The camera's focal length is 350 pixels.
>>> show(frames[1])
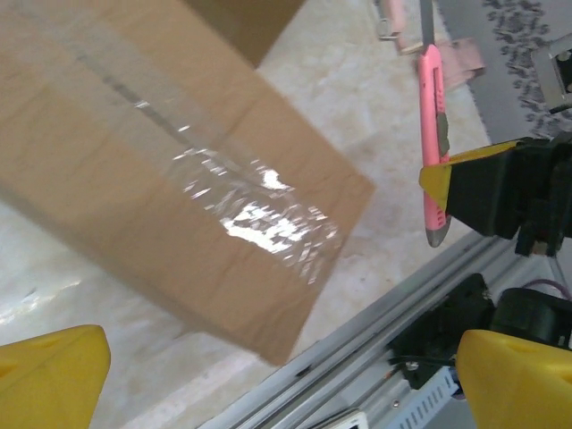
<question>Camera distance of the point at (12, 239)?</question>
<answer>278 millimeters</answer>
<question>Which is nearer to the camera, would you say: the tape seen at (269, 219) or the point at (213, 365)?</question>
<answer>the tape seen at (269, 219)</answer>
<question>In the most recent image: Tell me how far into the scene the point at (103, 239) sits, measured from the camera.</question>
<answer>160 millimeters</answer>
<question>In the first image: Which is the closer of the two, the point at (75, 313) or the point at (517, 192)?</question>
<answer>the point at (517, 192)</answer>
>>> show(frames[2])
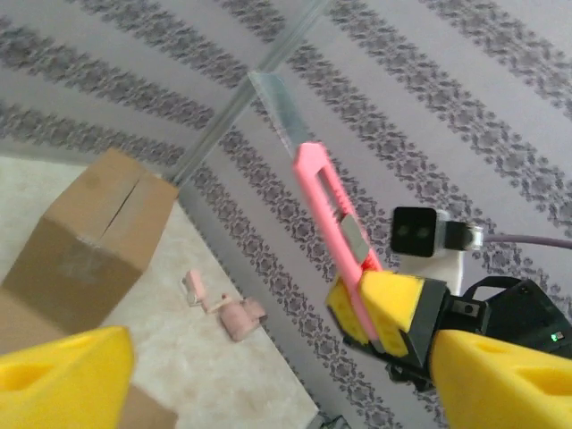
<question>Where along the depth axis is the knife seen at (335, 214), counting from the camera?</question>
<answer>204 millimeters</answer>
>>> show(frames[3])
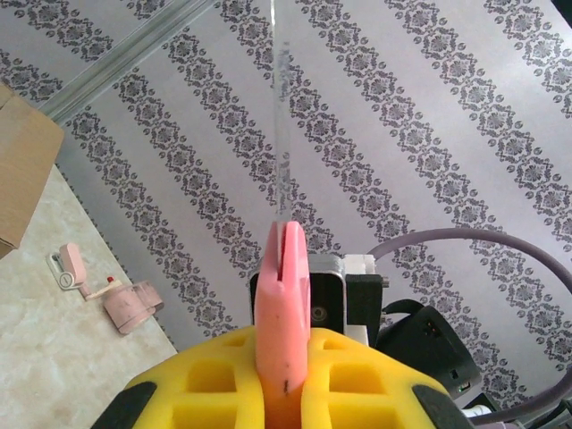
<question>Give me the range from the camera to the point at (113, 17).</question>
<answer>644 millimeters</answer>
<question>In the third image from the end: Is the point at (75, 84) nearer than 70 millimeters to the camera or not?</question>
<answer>no</answer>
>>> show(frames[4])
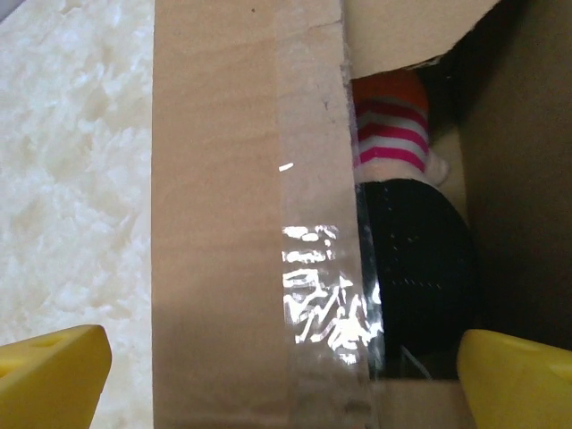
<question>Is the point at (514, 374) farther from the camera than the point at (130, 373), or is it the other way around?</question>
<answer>the point at (130, 373)</answer>
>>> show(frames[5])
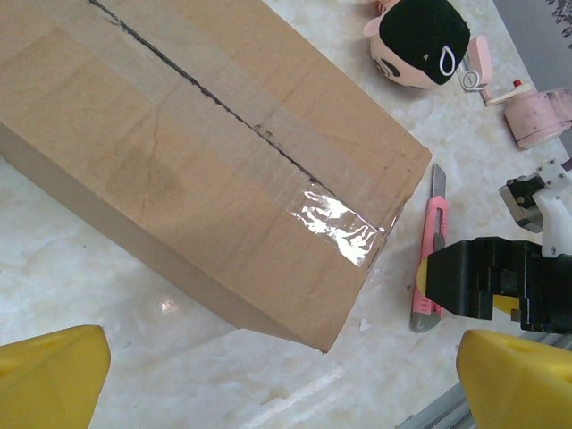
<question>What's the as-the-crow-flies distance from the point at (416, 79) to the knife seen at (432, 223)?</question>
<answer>165 millimeters</answer>
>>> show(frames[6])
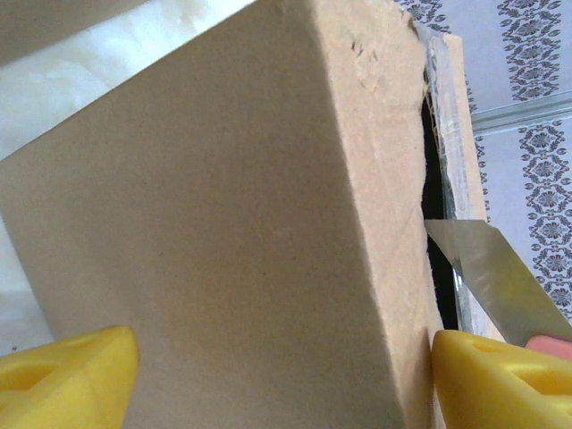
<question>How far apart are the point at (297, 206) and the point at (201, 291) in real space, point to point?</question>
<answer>42 millimeters</answer>
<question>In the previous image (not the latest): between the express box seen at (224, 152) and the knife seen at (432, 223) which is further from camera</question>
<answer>the knife</answer>
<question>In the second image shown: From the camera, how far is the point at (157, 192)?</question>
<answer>583 millimeters</answer>
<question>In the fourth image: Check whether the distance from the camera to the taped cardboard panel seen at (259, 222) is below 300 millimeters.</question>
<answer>yes</answer>
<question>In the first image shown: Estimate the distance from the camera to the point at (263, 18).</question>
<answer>330 millimeters</answer>
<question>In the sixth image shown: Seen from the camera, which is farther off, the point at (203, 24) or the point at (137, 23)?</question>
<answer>the point at (203, 24)</answer>
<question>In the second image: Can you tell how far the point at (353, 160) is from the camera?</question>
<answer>774 millimeters</answer>
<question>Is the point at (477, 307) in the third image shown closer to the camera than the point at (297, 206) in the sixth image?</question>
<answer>no</answer>
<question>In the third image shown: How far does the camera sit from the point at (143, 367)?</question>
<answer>570 millimeters</answer>
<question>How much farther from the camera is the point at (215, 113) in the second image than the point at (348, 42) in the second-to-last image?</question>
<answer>474 millimeters</answer>
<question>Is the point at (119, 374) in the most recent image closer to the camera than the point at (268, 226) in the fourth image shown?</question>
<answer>yes</answer>
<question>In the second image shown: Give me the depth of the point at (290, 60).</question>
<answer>843 millimeters</answer>
